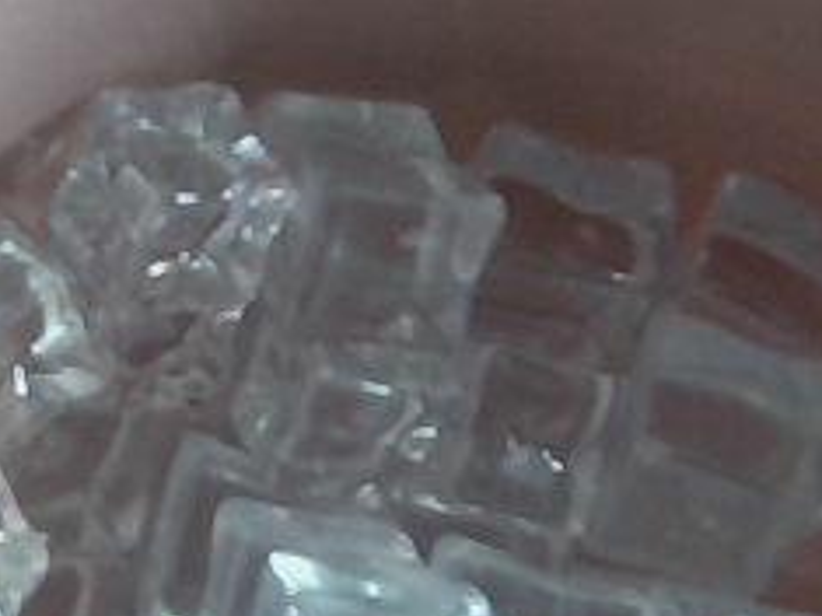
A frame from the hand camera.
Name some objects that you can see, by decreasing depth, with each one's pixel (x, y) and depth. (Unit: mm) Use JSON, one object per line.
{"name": "clear plastic ice cube", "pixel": [575, 271], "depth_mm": 184}
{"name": "clear plastic ice cube", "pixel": [166, 211], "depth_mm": 175}

